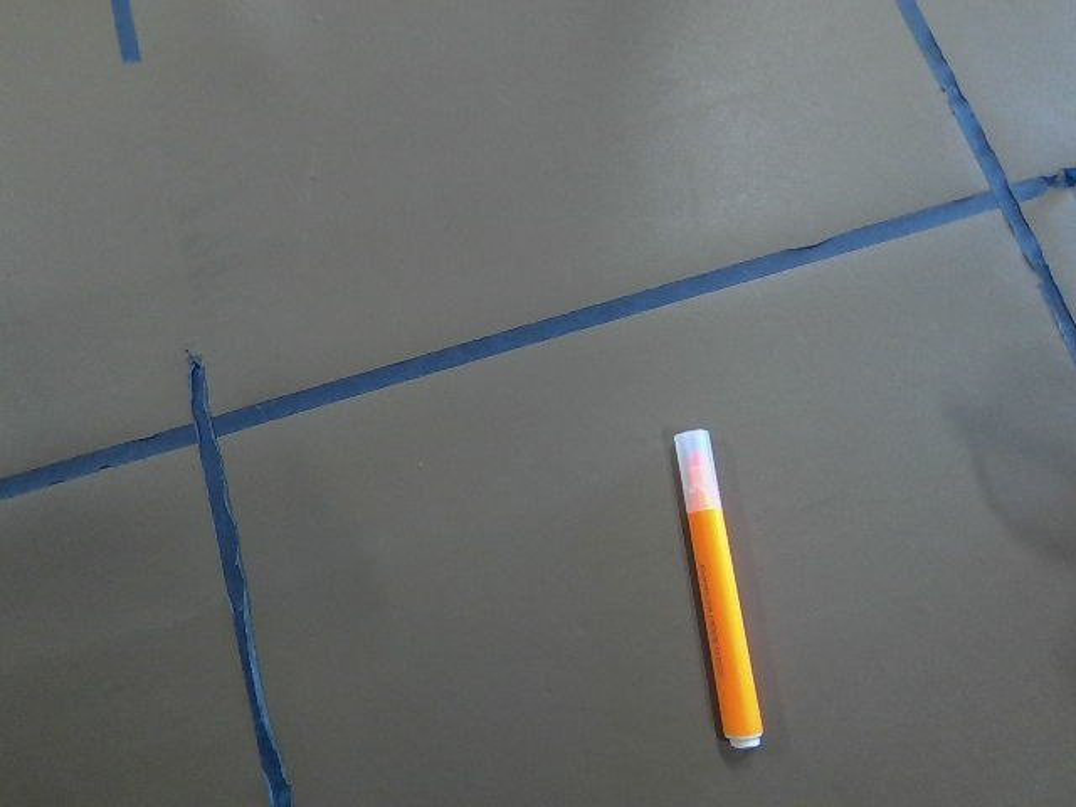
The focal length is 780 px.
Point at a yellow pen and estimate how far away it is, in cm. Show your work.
Pixel: (742, 718)
Endpoints: (692, 430), (745, 747)
Size in pixels = √((745 - 692)² + (747 - 430)²) = 321 px
Physical size ≈ 13.5 cm
Distance = focal length × physical size / size in pixels = 780 × 13.5 / 321 = 32.8 cm
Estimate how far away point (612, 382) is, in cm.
36.5
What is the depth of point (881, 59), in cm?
40.1
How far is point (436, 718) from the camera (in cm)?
33.3
